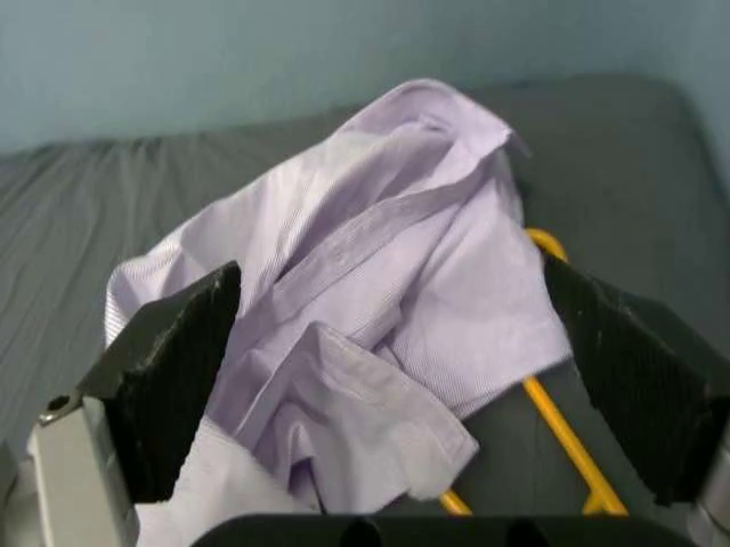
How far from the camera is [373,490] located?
26.8 cm

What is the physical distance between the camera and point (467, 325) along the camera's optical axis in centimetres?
30.8

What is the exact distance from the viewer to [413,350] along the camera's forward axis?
0.308 m

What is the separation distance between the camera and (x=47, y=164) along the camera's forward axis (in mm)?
710

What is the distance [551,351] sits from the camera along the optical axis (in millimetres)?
298

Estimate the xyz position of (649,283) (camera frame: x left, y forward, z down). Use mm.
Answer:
(-246, 315, 3)

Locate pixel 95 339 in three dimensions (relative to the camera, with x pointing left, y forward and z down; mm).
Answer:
(341, 472, 59)

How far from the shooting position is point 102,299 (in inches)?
19.76

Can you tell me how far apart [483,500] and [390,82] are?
423mm

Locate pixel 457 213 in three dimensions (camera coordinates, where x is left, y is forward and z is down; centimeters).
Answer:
(-8.7, 33.5, -4.4)

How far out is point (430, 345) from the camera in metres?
0.308

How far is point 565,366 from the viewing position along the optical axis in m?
0.304

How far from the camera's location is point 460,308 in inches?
12.26

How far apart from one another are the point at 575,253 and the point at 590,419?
0.386 ft
